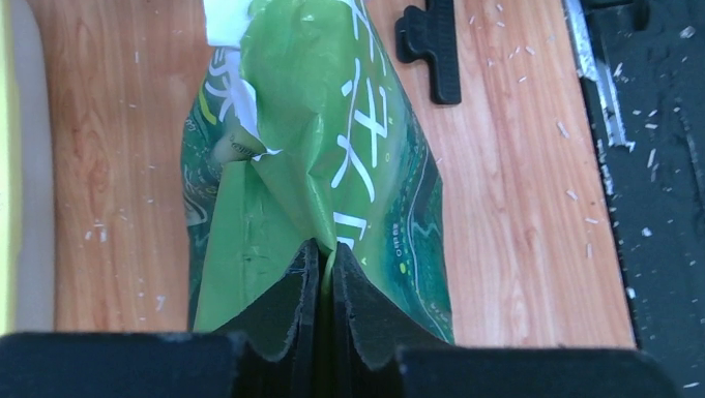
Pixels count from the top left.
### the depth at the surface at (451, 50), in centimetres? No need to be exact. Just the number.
33

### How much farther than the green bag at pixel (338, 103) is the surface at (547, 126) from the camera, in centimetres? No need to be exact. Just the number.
20

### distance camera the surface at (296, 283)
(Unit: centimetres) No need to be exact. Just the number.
10

